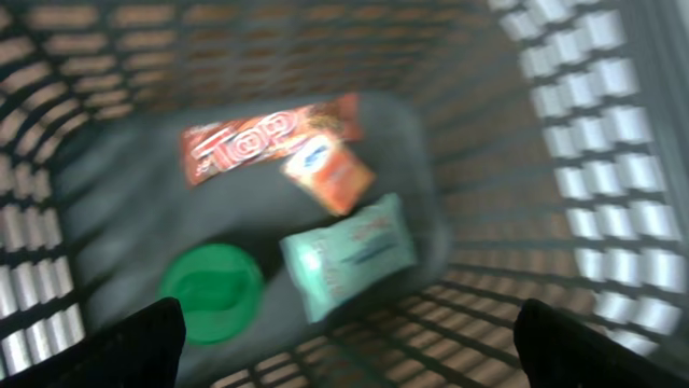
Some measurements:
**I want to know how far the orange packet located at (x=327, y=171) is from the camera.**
about 331 millimetres

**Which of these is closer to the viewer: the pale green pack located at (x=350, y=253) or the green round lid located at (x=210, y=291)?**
the green round lid

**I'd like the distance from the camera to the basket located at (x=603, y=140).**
about 257 millimetres

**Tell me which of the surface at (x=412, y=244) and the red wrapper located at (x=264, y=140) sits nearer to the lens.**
the red wrapper located at (x=264, y=140)

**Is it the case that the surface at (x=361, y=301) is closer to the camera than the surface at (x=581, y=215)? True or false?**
false

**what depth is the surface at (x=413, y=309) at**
about 335 millimetres

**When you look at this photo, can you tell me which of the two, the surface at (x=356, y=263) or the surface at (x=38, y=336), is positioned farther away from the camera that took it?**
the surface at (x=356, y=263)

